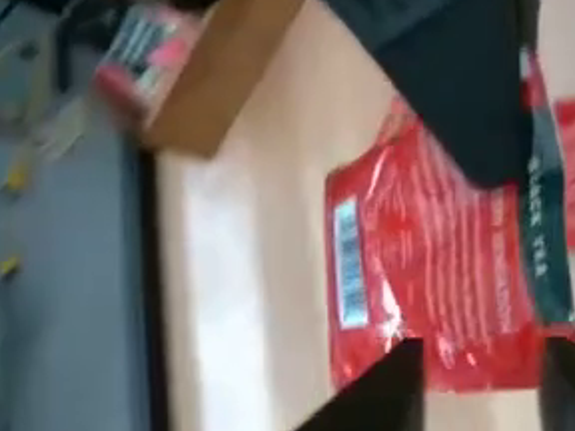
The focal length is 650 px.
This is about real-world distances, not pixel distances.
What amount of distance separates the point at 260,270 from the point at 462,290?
0.28 m

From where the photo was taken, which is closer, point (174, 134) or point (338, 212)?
point (338, 212)

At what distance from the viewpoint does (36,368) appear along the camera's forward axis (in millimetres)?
2708

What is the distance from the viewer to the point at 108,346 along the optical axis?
90.05 inches

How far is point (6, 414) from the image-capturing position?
2841 mm

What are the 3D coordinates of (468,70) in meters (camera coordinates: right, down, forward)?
(0.033, -0.026, 0.115)

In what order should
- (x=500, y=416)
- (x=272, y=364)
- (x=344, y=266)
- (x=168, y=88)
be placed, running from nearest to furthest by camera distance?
1. (x=344, y=266)
2. (x=500, y=416)
3. (x=272, y=364)
4. (x=168, y=88)

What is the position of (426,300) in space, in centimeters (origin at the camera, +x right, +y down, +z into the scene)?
(2.9, 1.8, 13.1)

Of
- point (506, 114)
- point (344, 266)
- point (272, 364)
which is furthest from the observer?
point (272, 364)

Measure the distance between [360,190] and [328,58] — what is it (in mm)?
246

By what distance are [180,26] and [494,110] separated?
1.126ft

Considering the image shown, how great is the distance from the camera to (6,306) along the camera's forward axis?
3.05m

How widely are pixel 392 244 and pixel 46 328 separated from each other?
2748 millimetres

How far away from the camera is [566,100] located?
0.851 ft

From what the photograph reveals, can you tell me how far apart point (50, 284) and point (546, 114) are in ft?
9.24

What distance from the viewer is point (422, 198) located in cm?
13.6

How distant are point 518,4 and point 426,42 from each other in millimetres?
18

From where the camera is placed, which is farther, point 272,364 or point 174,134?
point 174,134

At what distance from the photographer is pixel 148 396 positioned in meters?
0.44

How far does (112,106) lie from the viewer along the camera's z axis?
0.46 m

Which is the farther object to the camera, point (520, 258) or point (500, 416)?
point (500, 416)

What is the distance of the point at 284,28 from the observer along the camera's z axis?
41.8cm

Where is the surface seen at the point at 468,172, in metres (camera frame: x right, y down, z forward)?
(0.034, -0.008, 0.121)
